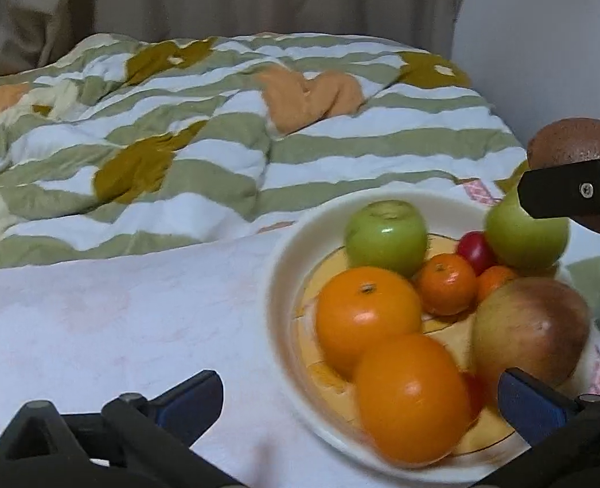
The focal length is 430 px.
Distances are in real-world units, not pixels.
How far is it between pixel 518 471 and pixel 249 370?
0.189m

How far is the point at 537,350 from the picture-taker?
16.8cm

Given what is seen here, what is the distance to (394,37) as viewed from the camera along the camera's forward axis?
130.6 cm

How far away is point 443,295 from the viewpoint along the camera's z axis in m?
0.235

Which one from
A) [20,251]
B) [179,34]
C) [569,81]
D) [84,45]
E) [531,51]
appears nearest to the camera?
[20,251]

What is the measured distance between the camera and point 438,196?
293 millimetres

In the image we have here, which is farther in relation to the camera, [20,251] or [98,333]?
[20,251]

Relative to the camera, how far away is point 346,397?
0.218 m

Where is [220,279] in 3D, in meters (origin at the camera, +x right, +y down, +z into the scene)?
(-0.053, 0.023, 0.280)

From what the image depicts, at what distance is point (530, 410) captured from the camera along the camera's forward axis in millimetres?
105

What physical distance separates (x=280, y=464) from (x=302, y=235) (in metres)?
0.136

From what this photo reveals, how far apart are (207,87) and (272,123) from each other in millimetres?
223

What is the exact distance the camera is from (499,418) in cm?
20.4

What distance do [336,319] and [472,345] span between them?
7.1 centimetres

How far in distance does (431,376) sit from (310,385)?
0.080 metres

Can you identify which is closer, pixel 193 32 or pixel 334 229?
pixel 334 229

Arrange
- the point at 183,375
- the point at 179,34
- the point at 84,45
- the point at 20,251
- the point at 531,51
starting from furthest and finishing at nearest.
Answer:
1. the point at 179,34
2. the point at 84,45
3. the point at 531,51
4. the point at 20,251
5. the point at 183,375

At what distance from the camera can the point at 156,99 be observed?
2.662 ft

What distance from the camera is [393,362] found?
0.163 meters

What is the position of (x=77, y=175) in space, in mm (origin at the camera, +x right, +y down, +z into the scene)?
(-374, -118, 641)

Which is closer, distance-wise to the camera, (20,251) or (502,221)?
(502,221)

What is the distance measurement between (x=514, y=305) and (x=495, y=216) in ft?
0.242

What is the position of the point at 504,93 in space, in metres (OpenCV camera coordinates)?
(0.518, -0.405, 0.977)
